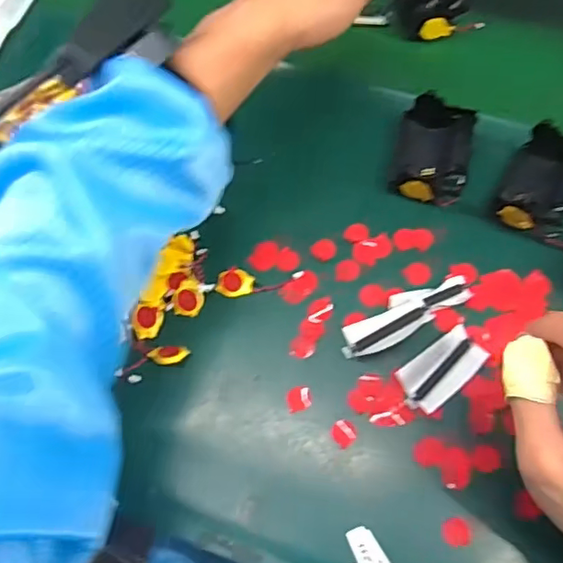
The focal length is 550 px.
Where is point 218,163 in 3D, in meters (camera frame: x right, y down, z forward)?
(-0.036, -0.067, 0.312)

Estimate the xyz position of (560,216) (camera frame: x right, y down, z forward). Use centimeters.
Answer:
(18.5, -4.3, 36.7)

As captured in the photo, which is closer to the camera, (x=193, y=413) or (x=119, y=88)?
(x=119, y=88)

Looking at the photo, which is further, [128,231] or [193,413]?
[193,413]

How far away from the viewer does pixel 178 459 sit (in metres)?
0.347

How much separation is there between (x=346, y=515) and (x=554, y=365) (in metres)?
0.150

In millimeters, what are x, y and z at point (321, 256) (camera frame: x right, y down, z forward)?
(29, -18, 400)

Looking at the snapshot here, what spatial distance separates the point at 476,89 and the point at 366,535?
15.91 inches

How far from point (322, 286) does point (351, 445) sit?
0.109 m

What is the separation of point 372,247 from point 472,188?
0.295 feet

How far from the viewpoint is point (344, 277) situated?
393 mm

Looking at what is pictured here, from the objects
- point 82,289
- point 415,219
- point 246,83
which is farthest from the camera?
point 415,219

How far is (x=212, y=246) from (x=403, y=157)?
157 millimetres

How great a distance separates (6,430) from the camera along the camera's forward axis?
0.214 metres

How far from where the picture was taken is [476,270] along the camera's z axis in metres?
0.390

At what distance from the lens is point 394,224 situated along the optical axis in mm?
409

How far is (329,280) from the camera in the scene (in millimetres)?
393

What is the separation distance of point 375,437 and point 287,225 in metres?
0.163

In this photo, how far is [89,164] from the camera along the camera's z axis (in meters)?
0.258

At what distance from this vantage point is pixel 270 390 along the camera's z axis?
0.364 m

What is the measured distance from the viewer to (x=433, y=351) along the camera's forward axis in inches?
14.42

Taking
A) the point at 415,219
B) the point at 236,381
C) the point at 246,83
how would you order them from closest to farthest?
the point at 246,83 < the point at 236,381 < the point at 415,219

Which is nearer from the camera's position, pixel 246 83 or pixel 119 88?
pixel 119 88
